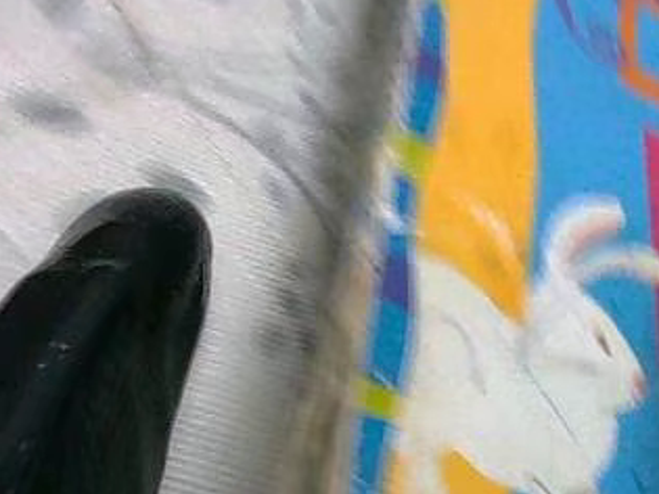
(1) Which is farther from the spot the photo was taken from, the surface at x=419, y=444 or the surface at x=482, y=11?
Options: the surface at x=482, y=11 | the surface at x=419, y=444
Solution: the surface at x=482, y=11
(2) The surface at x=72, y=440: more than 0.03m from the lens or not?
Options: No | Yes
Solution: Yes
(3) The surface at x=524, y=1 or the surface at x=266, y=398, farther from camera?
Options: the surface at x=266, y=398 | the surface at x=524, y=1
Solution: the surface at x=524, y=1
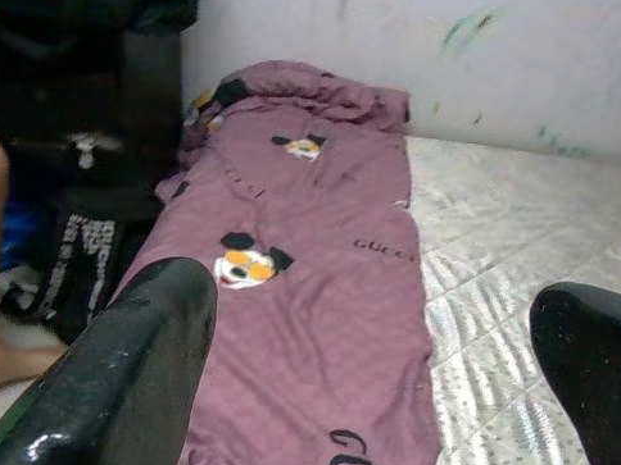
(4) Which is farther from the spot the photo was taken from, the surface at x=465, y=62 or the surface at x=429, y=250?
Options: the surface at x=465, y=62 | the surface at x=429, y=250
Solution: the surface at x=465, y=62
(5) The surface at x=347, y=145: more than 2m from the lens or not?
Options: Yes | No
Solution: No
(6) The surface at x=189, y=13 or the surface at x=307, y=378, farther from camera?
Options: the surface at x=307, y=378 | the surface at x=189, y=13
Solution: the surface at x=189, y=13
